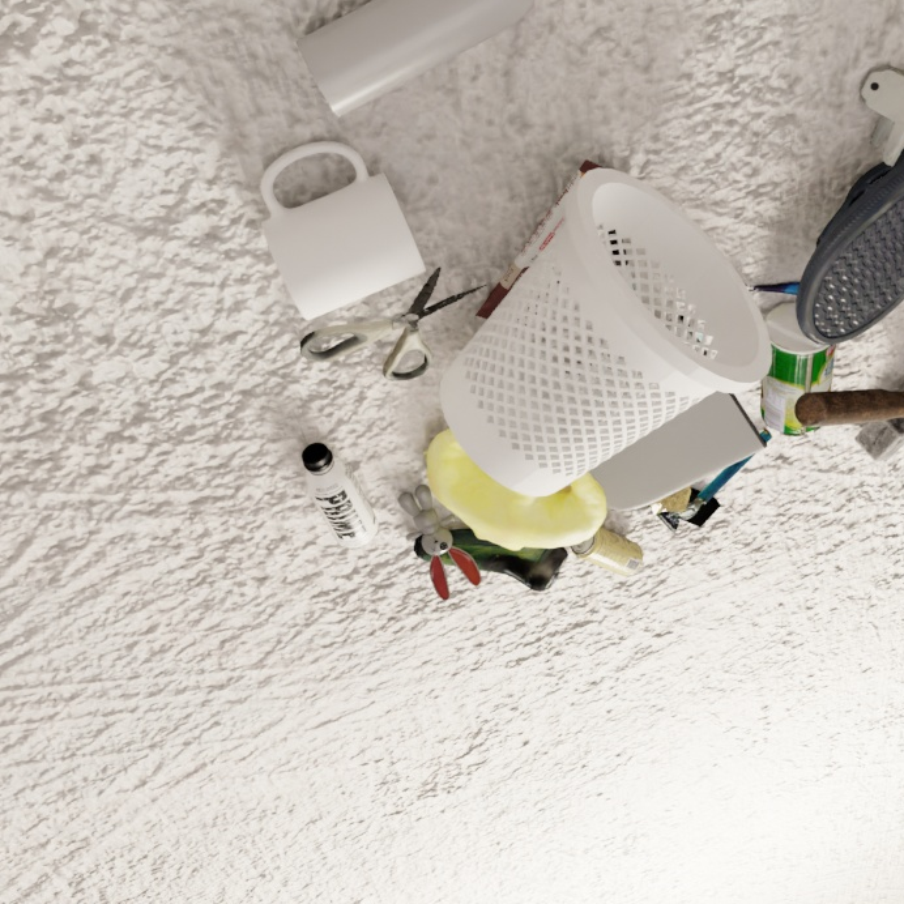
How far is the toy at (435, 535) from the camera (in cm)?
110.7
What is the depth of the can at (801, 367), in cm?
112.5
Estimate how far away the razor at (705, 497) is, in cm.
122.6
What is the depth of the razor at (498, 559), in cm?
115.8
